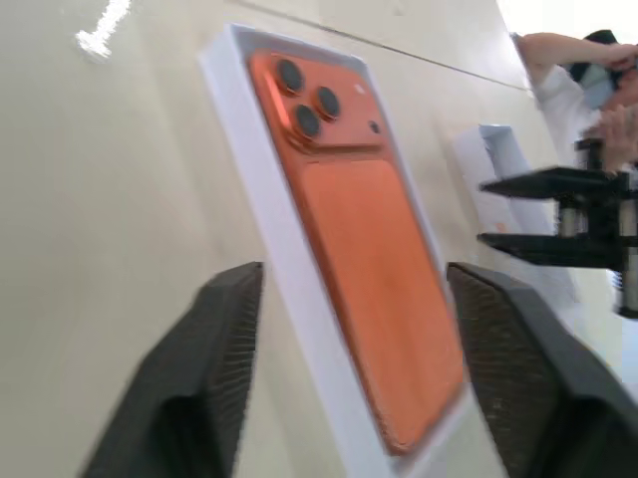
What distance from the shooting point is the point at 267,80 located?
0.480ft

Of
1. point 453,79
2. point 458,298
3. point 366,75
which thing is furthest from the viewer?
point 453,79

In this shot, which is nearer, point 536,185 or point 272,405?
point 272,405

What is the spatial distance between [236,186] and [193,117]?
3.1cm

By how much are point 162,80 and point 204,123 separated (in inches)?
0.84

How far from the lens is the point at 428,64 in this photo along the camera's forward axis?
1.115 ft

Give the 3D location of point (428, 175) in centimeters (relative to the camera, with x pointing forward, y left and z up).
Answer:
(27.3, -7.5, 4.5)

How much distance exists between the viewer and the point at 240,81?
0.485 ft

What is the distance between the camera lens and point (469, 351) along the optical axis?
0.292ft

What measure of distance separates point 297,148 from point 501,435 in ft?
0.366

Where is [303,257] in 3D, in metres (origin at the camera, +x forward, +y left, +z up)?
(0.142, 0.006, -0.006)

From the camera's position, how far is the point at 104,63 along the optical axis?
0.432ft

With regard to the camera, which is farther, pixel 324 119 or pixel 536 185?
pixel 536 185

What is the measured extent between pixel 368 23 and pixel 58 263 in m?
0.264

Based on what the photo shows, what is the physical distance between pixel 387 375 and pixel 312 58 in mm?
140

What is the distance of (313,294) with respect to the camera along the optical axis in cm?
14.2

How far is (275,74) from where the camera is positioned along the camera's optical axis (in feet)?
0.485

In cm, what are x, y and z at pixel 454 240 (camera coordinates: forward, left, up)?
(27.1, -9.2, 0.0)

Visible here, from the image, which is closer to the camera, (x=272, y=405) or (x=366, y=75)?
(x=272, y=405)

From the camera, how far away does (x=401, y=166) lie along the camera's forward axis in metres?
0.205

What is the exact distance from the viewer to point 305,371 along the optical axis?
14.8cm

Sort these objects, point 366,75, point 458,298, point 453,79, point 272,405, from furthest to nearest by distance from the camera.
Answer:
point 453,79 → point 366,75 → point 272,405 → point 458,298

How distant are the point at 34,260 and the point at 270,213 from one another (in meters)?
0.076
